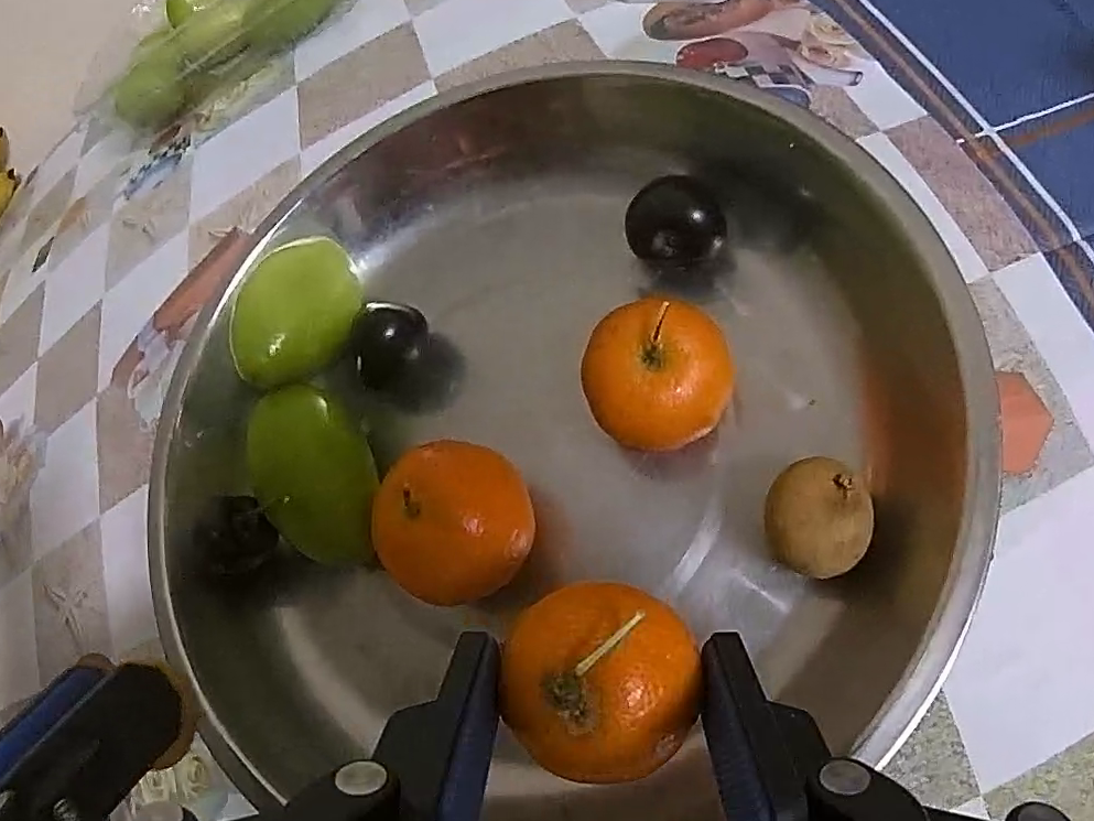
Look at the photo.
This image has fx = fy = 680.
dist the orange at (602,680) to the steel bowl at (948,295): 111 millimetres.
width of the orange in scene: 33 millimetres.
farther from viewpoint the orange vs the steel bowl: The steel bowl.
